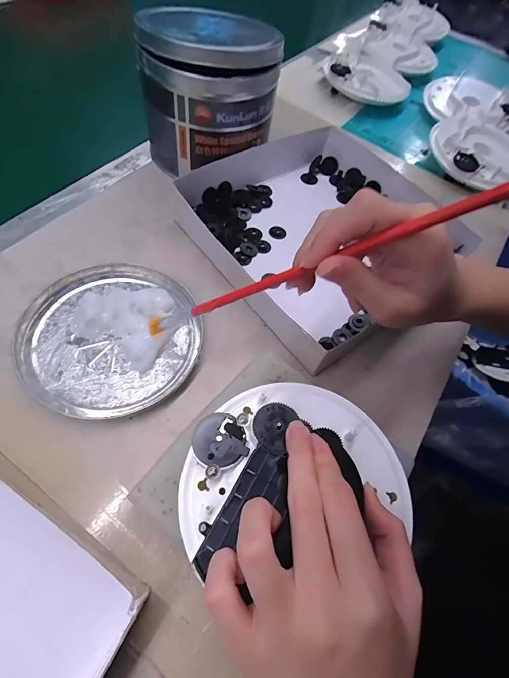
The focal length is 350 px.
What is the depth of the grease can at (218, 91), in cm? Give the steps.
Edge pixels: (177, 6), (177, 178)
Real size ≈ 16.8 cm
Apparent size = 178 - 6 = 172 px
Distance from the camera = focal length × real size / apparent size = 350 × 16.8 / 172 = 34.2 cm
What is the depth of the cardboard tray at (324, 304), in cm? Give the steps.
Edge pixels: (223, 158), (376, 332)
Real size ≈ 22.5 cm
Apparent size = √((376 - 223)² + (332 - 158)²) = 232 px
Distance from the camera = focal length × real size / apparent size = 350 × 22.5 / 232 = 33.9 cm
